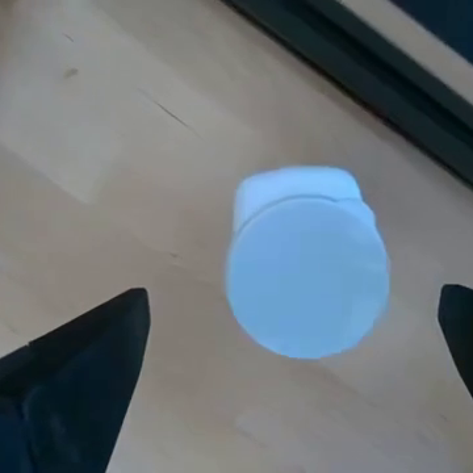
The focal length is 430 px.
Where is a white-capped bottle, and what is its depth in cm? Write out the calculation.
Pixel: (309, 279)
Edge pixels: (226, 262), (386, 262)
Apparent size = 386 − 226 = 160 px
Real size ≈ 3.5 cm
Depth = focal length × real size ÷ apparent size = 430 × 3.5 ÷ 160 = 9.4 cm
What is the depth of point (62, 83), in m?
0.169
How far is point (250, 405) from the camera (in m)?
0.194
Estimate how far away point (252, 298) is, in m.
0.097
